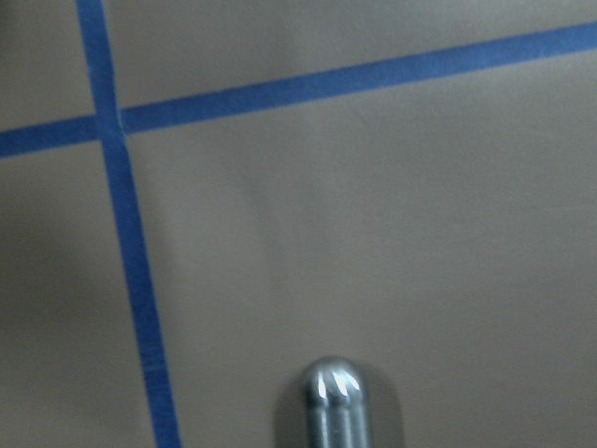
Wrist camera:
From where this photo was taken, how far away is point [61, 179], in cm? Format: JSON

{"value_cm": 16.8}

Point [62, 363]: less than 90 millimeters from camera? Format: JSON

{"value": false}

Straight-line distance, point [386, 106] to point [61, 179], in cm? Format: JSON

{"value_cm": 12.3}

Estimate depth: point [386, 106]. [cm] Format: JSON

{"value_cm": 16.4}

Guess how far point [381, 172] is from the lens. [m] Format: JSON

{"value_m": 0.165}

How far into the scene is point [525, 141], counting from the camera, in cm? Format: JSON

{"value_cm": 16.3}

